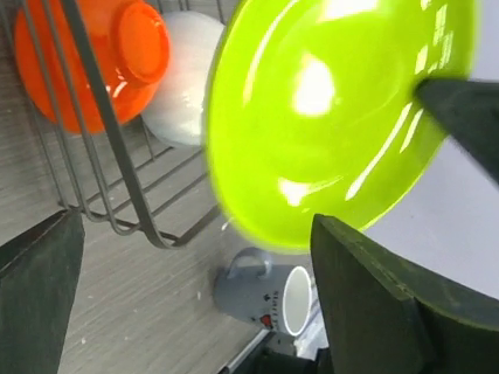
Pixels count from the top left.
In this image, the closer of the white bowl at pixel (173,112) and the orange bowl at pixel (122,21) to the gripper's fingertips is the orange bowl.
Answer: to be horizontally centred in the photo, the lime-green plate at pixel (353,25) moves left.
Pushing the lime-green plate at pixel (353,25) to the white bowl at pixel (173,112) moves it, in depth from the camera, farther
